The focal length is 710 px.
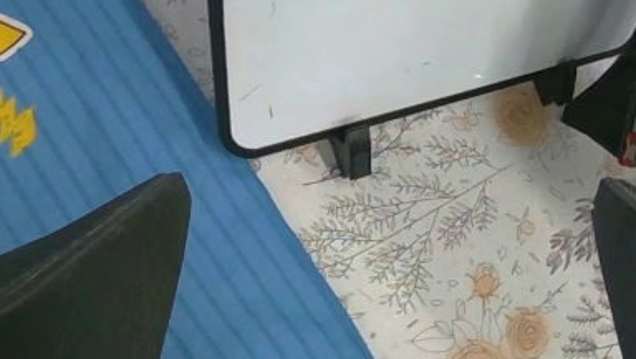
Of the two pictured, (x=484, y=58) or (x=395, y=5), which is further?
(x=484, y=58)

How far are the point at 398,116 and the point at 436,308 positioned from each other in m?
0.110

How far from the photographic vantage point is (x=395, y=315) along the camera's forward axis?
0.394 metres

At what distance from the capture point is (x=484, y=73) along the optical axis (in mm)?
427

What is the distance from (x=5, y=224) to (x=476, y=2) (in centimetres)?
26.3

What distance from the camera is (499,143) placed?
44.9cm

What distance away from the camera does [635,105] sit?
0.372 m

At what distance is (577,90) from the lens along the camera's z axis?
0.480m

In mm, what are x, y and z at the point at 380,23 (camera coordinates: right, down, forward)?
(33, -81, 363)

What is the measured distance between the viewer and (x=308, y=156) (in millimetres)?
409

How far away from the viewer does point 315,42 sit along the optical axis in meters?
0.350

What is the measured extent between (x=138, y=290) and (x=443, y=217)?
0.312 meters

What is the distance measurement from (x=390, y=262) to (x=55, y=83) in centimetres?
19.8

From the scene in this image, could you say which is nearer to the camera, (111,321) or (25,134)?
(111,321)

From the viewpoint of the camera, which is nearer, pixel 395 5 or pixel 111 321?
pixel 111 321

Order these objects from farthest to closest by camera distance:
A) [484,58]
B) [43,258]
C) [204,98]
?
1. [484,58]
2. [204,98]
3. [43,258]

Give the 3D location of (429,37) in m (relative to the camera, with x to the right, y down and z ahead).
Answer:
(0.062, -0.079, 0.386)

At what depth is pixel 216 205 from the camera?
0.370 m

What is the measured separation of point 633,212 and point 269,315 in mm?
256

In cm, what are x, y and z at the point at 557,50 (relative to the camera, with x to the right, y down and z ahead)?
(15.9, -8.5, 45.1)

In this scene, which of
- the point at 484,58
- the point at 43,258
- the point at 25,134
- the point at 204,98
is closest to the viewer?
the point at 43,258

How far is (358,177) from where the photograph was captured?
15.97 inches

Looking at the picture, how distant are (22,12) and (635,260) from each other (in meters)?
0.342
